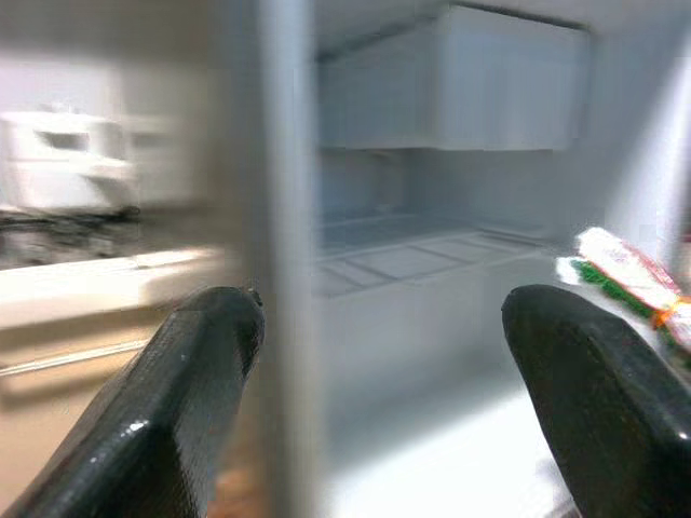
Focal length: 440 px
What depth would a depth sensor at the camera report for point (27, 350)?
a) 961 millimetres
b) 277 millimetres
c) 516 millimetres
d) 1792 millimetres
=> c)
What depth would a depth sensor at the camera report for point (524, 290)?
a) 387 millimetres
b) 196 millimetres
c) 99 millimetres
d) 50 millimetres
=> c)
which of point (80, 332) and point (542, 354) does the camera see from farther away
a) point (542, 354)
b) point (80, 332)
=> b)
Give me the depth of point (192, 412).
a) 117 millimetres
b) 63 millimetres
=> b)
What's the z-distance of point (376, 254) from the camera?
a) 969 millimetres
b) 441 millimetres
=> b)
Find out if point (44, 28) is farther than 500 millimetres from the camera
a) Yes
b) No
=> a)
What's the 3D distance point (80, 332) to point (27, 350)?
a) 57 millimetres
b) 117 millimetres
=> a)
